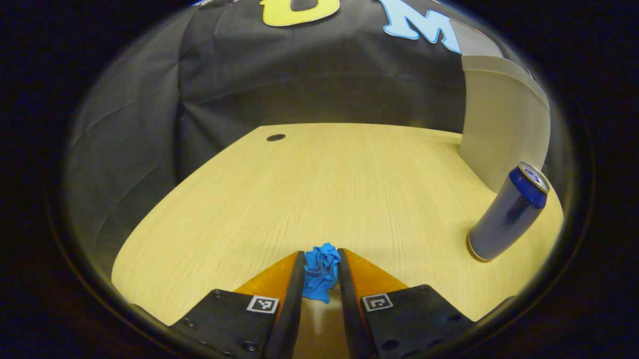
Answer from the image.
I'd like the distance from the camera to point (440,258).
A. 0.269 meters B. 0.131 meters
B. 0.131 meters
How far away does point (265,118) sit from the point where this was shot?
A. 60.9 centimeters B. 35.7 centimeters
A. 60.9 centimeters
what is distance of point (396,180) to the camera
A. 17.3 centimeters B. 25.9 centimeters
B. 25.9 centimeters
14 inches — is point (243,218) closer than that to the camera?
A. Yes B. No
A. Yes
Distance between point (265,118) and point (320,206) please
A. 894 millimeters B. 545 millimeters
B. 545 millimeters
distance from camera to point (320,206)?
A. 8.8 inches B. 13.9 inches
A. 8.8 inches
